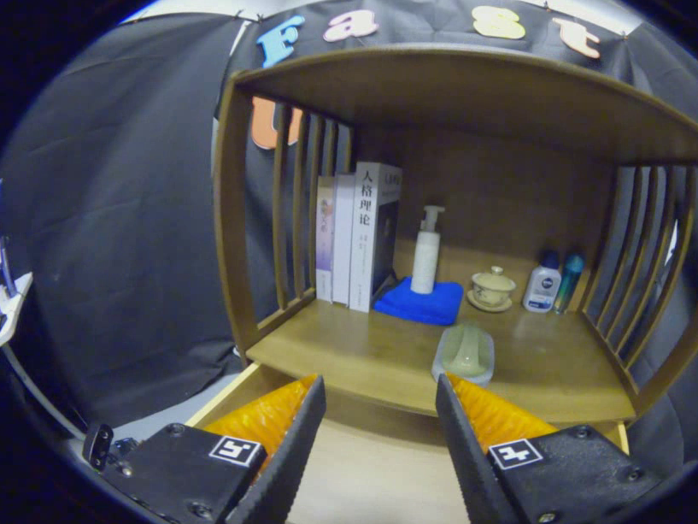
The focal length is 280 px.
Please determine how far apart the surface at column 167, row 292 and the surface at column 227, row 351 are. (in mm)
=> 480 mm.
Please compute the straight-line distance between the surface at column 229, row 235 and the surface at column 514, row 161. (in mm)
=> 483 mm.
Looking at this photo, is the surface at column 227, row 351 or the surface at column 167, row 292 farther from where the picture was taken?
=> The surface at column 227, row 351.
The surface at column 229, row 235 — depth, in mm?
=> 292 mm.
